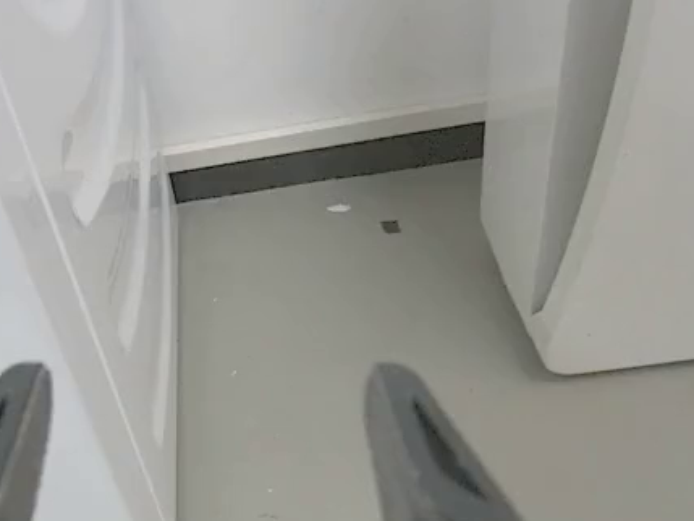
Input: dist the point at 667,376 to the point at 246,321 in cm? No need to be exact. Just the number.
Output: 36
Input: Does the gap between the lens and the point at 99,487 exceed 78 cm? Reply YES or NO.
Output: NO
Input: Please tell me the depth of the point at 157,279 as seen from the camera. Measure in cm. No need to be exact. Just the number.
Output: 65
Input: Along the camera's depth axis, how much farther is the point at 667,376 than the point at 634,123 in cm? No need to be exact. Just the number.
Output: 17
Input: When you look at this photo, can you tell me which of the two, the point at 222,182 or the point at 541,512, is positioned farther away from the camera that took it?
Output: point at 222,182
